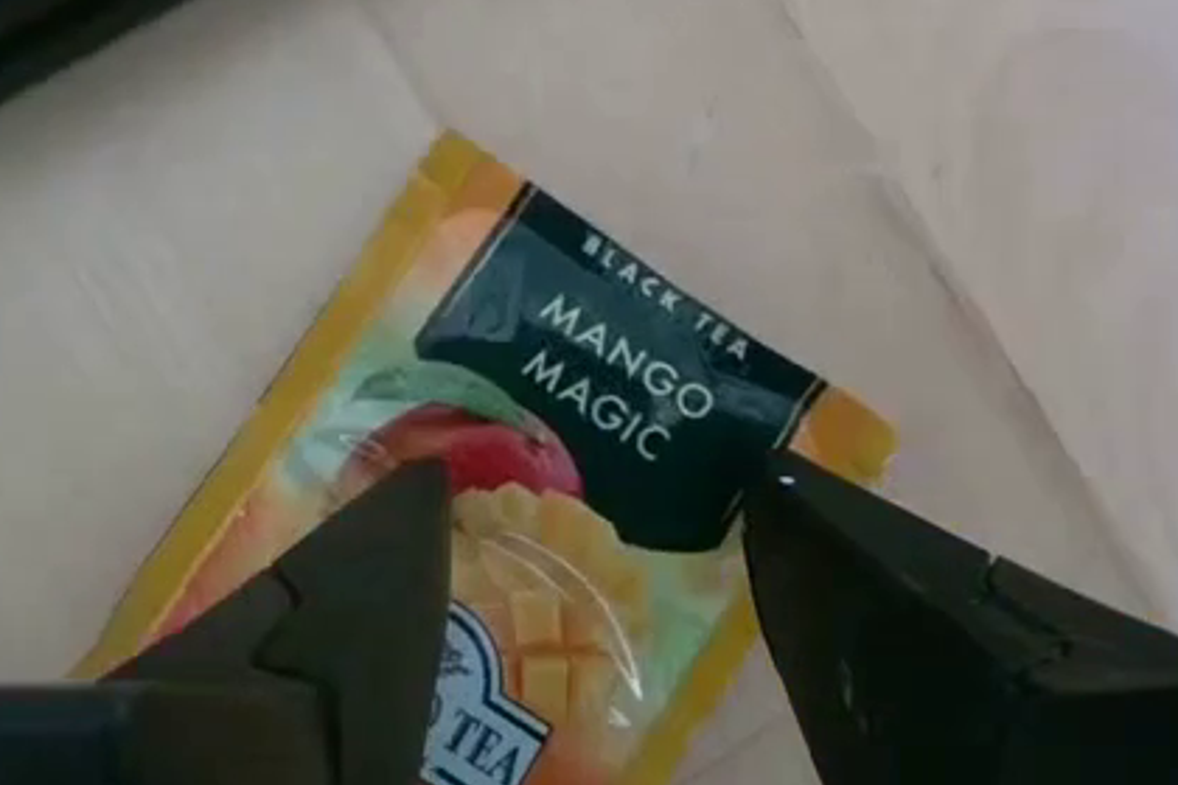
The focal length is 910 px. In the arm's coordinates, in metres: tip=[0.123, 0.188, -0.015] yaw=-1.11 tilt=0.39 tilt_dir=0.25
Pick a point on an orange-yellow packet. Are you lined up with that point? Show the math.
Orange-yellow packet: pixel (506, 354)
Where the gripper would land: (587, 475)
Offset right in the picture ≈ -0.010 m
Offset up in the picture ≈ 0.015 m
Picture right, in the arm's axes = (cos(yaw), sin(yaw)) = (cos(-1.11), sin(-1.11)) = (0.445, -0.896)
Picture up, in the arm's axes = (-sin(yaw), cos(yaw)) = (0.896, 0.445)
Move = offset right × picture right + offset up × picture up = -0.010 × (0.445, -0.896) + 0.015 × (0.896, 0.445) = (0.009, 0.016) m
Goal = tip + move = (0.123, 0.188) + (0.009, 0.016) = (0.132, 0.204) m
Length of the move = √(0.009² + 0.016²) = 0.018 m
Lined up (within 0.02 m)? 0.018 < 0.02, so yes
